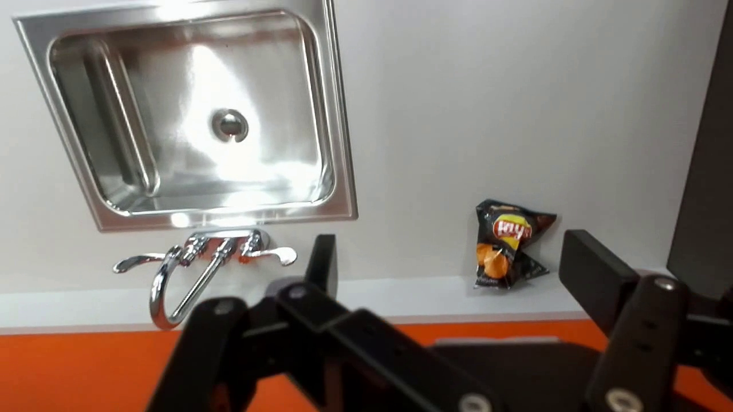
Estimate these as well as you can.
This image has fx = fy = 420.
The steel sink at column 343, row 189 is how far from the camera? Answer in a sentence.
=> As far as I can tell, the steel sink at column 343, row 189 is 70.0 centimeters from the camera.
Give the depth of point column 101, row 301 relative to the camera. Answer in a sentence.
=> Point column 101, row 301 appears at a camera distance of 78.8 centimeters.
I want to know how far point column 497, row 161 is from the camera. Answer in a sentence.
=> The depth of point column 497, row 161 is 66.3 centimeters.
